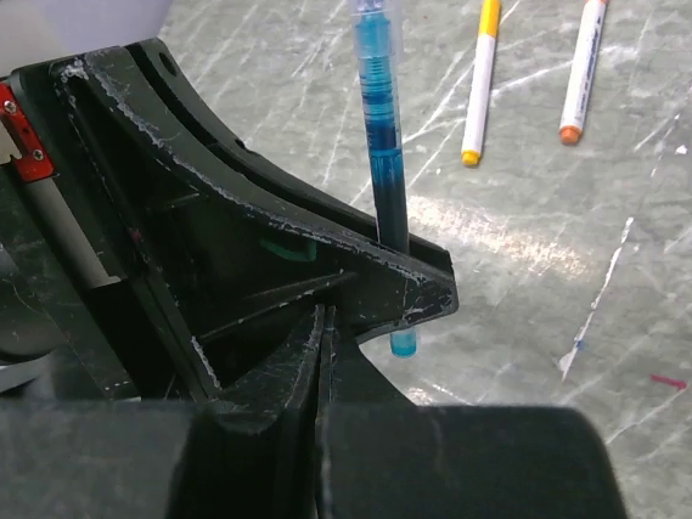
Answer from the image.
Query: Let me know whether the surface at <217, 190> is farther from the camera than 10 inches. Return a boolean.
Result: false
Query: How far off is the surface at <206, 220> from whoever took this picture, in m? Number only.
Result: 0.13
